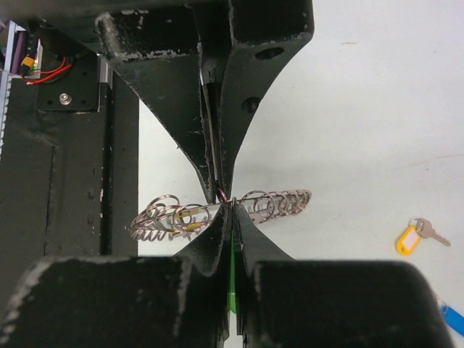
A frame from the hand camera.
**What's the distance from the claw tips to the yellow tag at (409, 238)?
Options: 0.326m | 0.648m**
0.326m

